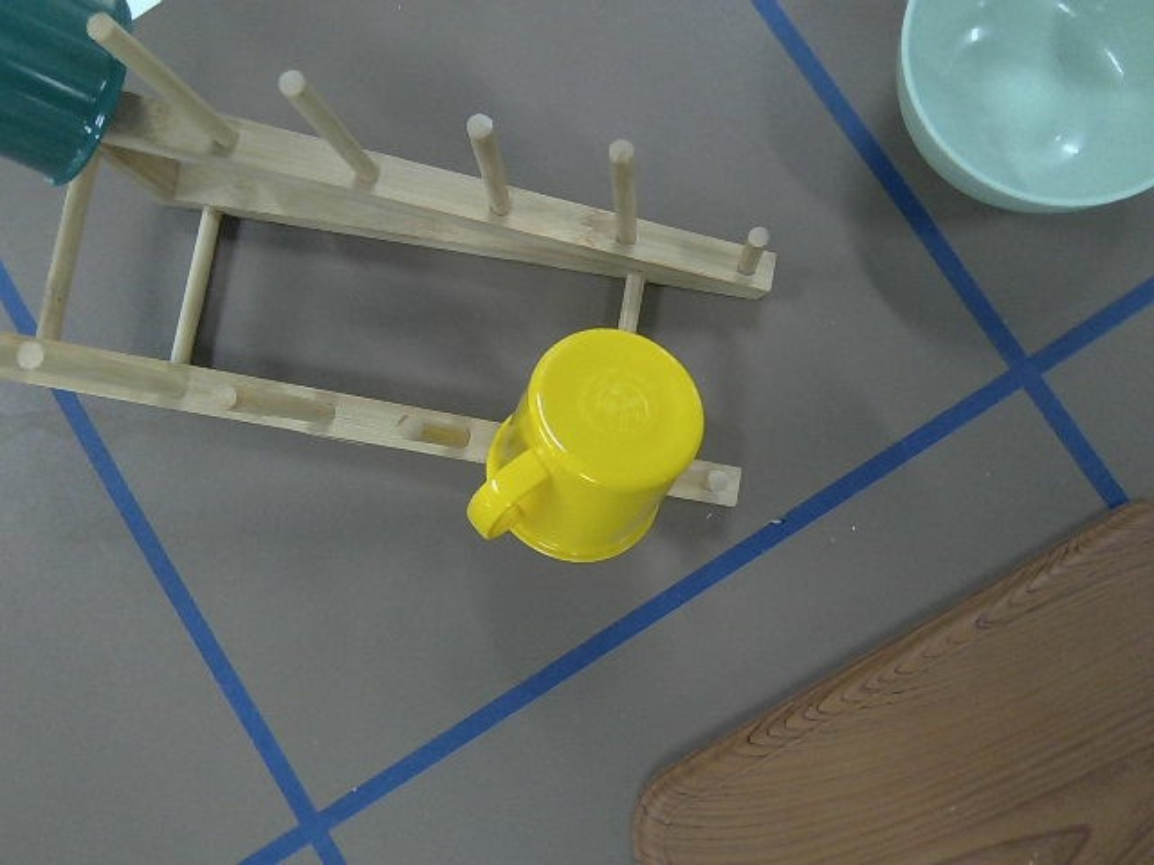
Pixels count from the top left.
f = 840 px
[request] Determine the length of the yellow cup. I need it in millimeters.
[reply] 96 mm
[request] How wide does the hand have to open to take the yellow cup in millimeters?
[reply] 61 mm
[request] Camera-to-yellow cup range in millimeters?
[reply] 293 mm
